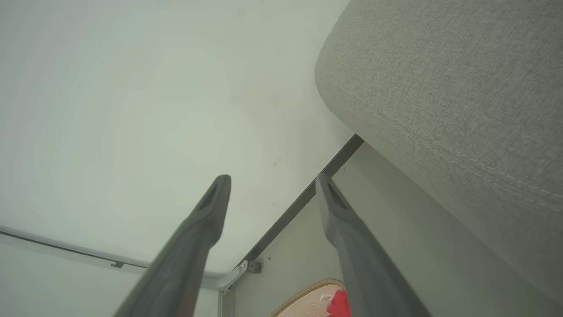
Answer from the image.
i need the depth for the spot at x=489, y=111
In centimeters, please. ~15.0 centimeters
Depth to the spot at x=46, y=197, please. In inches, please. ~23.4 inches
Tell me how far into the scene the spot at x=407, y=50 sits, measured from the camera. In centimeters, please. ~22.2 centimeters
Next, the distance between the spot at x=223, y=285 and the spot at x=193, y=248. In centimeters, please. ~100.1 centimeters
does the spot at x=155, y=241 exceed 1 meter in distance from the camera no
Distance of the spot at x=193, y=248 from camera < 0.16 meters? yes
